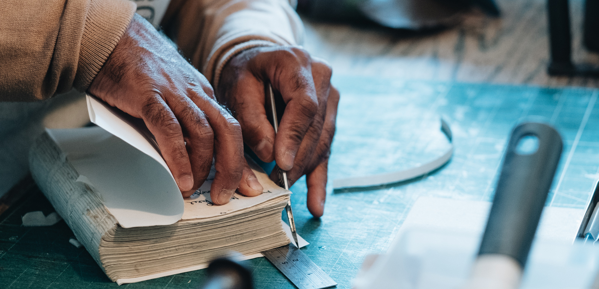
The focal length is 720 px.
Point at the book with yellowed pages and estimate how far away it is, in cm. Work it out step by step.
Pixel: (146, 201)
Edges: (29, 156), (302, 244)
Size in pixels = sqrt((302 - 29)^2 + (244 - 156)^2) = 287 px
Real size ≈ 19.5 cm
Depth = focal length * real size / size in pixels = 720 * 19.5 / 287 = 48.9 cm
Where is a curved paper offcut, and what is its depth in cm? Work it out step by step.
Pixel: (399, 174)
Edges: (333, 188), (453, 148)
Size in pixels = sqrt((453 - 333)^2 + (188 - 148)^2) = 126 px
Real size ≈ 10.5 cm
Depth = focal length * real size / size in pixels = 720 * 10.5 / 126 = 60.0 cm
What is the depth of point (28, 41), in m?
0.48
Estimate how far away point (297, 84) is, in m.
0.55
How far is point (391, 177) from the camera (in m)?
0.60
